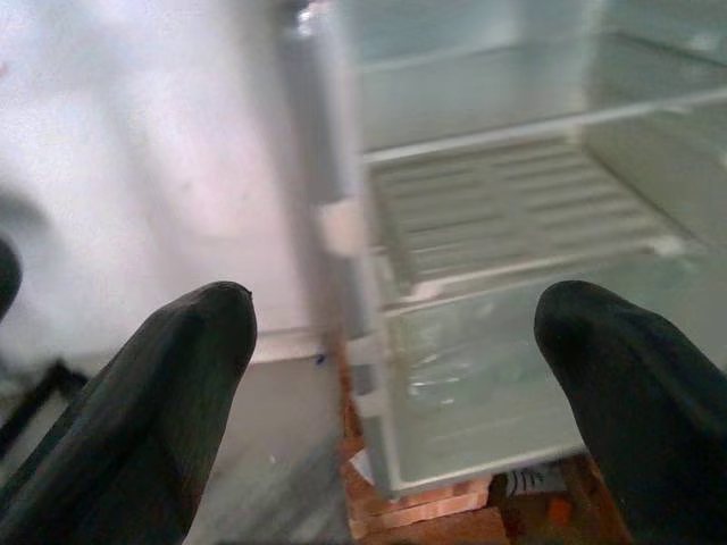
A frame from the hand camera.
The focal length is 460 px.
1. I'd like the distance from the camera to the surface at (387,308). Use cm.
I'd estimate 50.2 centimeters.
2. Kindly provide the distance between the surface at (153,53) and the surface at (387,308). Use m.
About 0.483 meters apart.
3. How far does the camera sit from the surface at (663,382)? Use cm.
Around 6.4 centimeters.
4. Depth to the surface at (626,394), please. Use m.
It's roughly 0.072 meters from the lens.
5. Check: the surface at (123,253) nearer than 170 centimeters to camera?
yes
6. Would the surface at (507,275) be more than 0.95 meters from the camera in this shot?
no
